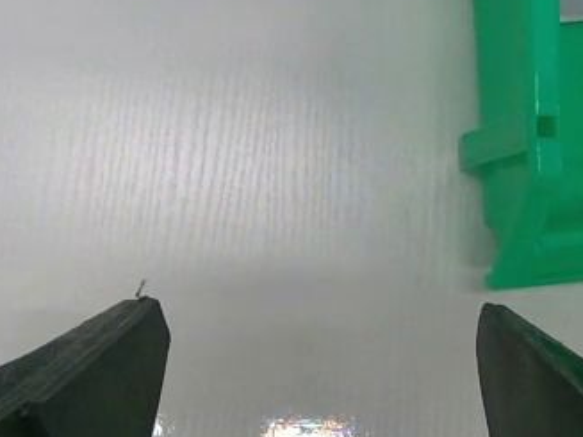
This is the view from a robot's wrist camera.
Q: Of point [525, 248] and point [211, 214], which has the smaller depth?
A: Looks like point [525, 248].
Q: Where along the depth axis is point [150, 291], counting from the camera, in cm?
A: 28.5 centimetres from the camera.
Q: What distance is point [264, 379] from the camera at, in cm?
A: Somewhere near 28.6 centimetres.
